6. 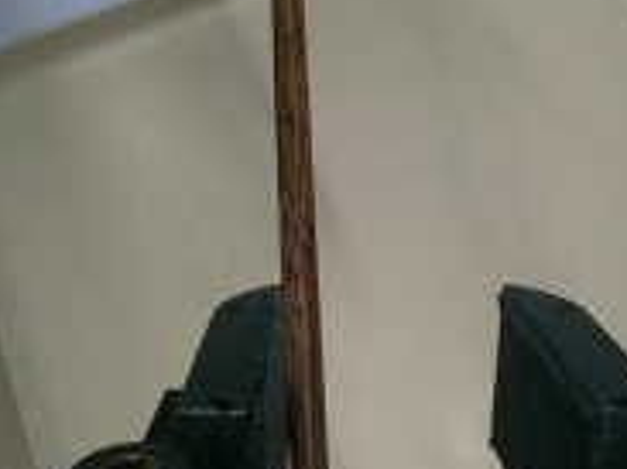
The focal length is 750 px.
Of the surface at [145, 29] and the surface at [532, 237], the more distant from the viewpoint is the surface at [145, 29].
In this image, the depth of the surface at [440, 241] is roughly 236 mm.
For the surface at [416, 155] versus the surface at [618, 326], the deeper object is the surface at [416, 155].
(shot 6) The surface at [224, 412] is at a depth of 73 mm.
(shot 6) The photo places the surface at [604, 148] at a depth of 247 mm.
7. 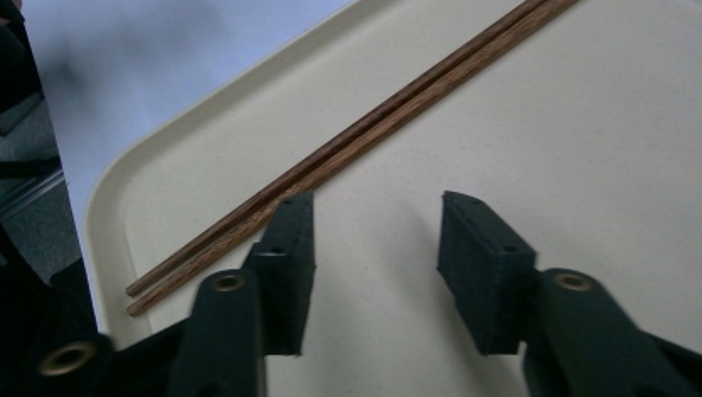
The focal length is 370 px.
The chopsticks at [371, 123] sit 157 mm from the camera.
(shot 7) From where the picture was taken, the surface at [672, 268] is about 113 mm away.
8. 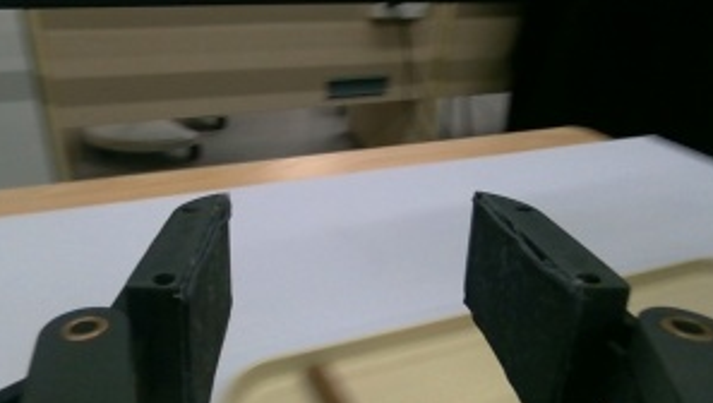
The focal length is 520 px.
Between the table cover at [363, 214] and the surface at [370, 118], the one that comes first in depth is the table cover at [363, 214].
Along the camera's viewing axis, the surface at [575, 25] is 1390 mm out.
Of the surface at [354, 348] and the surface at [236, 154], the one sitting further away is the surface at [236, 154].
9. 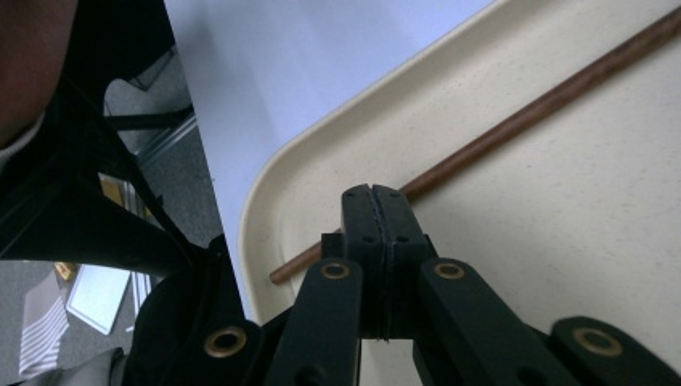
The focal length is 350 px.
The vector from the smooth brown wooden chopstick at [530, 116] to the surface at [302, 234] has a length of 83 mm.
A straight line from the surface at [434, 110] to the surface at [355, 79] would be 37 mm long.
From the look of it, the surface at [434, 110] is 119 mm from the camera.
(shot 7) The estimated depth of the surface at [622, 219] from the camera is 121 mm.
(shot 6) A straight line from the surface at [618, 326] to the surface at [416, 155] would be 85 mm long.
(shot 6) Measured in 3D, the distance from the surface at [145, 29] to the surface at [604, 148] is 169 mm.
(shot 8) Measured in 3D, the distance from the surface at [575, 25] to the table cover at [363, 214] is 1189 mm.
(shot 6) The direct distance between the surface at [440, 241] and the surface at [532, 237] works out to 29 mm.
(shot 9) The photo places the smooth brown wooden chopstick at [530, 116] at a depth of 103 mm.
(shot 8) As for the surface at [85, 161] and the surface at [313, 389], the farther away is the surface at [85, 161].
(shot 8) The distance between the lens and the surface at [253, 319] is 308 mm.
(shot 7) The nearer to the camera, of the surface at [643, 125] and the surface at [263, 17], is the surface at [643, 125].
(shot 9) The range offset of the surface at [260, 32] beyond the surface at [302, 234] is 47 mm.
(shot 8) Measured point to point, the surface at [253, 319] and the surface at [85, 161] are 1809 mm apart.
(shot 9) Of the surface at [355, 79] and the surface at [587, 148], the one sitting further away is the surface at [355, 79].
